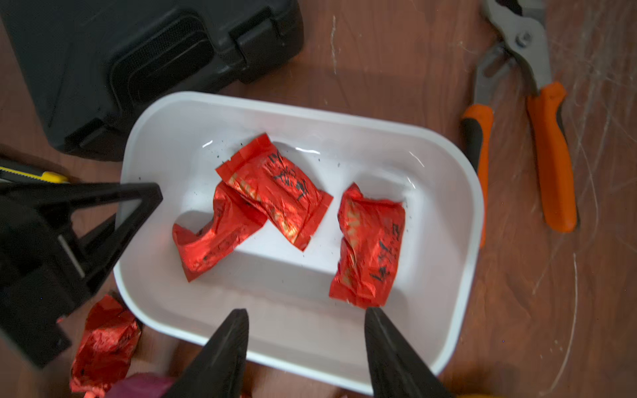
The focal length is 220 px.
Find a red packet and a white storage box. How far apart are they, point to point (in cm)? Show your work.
Red packet: pixel (370, 220), depth: about 18.8 cm
White storage box: pixel (403, 163), depth: about 18.9 cm
Difference in the image plane: about 5.3 cm
Depth difference = 18.9 - 18.8 = 0.1 cm
Straight-line distance = sqrt(difference in the image plane^2 + depth difference^2) = sqrt(5.3^2 + 0.1^2) = 5.3 cm
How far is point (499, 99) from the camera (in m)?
0.195
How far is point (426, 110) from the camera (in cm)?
20.2
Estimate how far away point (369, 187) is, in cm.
20.7
